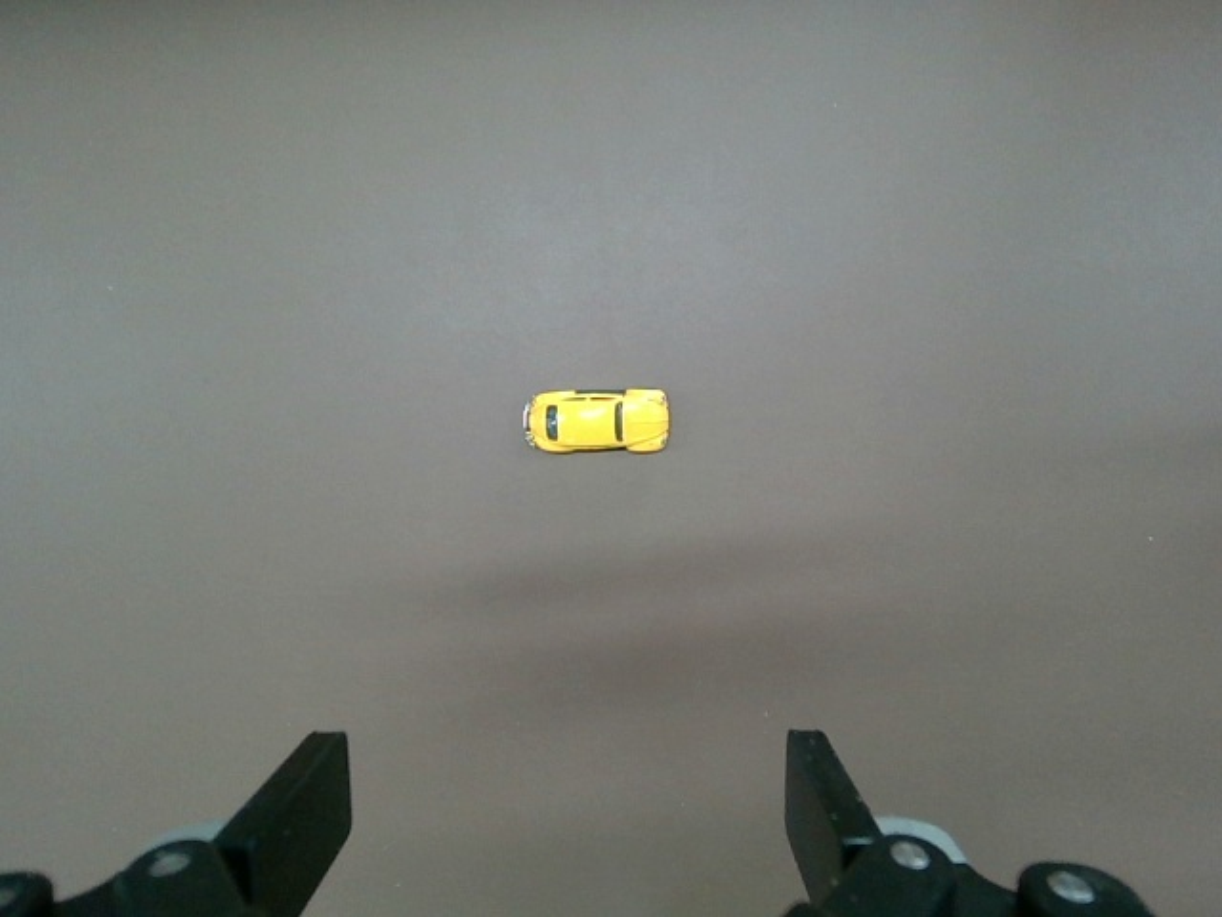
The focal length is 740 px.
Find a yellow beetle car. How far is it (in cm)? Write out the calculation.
Position in the image: (579, 419)
Opposite edges: (524, 420), (669, 420)
Apparent size = 669 - 524 = 145 px
Actual size ~ 10.9 cm
Distance = focal length * actual size / apparent size = 740 * 10.9 / 145 = 55.6 cm
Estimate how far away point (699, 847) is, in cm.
61.4
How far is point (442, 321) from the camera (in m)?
0.564
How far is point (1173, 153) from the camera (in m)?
0.549
